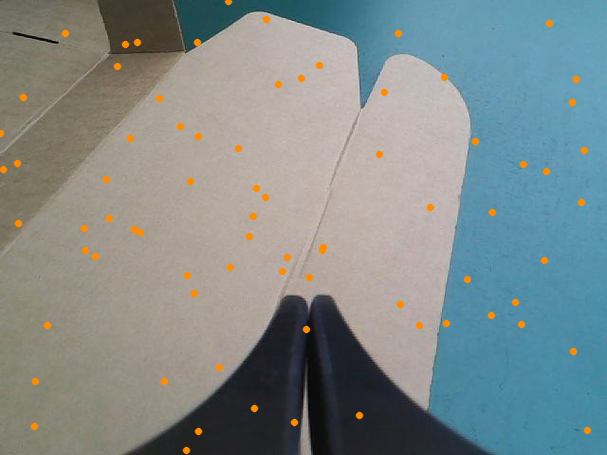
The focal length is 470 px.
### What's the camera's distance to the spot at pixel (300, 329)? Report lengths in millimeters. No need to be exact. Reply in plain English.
Estimated at 99 millimeters.

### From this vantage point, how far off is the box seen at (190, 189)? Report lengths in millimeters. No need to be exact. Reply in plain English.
The camera is 369 millimeters from the box seen at (190, 189).

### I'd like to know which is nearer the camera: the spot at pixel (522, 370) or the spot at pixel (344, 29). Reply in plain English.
The closer one is the spot at pixel (522, 370).

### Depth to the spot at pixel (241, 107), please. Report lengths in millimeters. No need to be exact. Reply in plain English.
About 437 millimeters.

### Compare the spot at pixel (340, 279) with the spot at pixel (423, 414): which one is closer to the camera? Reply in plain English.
Looks like the spot at pixel (423, 414).

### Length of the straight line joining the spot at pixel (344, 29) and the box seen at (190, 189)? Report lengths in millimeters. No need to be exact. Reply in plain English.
My estimate is 285 millimeters.

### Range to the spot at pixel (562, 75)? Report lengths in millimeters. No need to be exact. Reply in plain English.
483 millimeters or so.

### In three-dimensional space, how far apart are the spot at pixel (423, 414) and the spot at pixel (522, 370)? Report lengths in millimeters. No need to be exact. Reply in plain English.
approx 249 millimeters

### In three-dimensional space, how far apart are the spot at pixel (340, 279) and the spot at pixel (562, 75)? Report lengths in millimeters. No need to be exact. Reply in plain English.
Looks like 343 millimeters.

